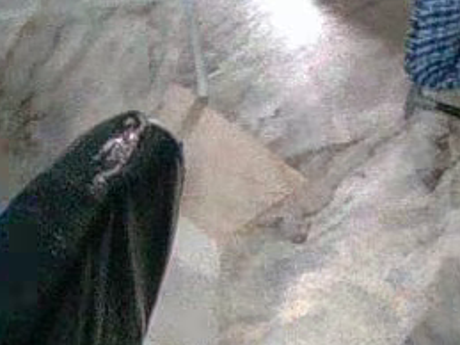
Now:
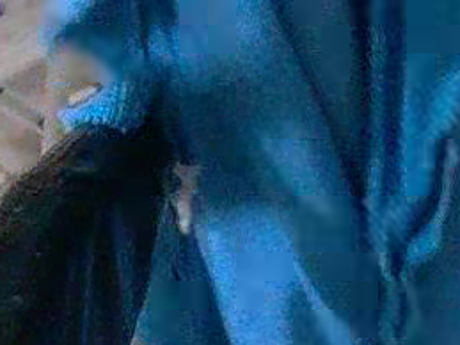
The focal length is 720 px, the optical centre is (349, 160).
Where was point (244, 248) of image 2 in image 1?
out of view
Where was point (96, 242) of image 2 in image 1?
on the gripper
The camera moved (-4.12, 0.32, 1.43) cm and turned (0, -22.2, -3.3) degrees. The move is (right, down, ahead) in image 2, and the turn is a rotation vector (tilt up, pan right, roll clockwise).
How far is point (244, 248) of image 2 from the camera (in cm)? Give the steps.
In image 1: out of view, so can't triangulate
Depth ≈ 9.2 cm
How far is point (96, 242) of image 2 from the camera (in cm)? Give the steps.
In image 1: it moves with the camera, so can't triangulate
Depth ≈ 7.3 cm
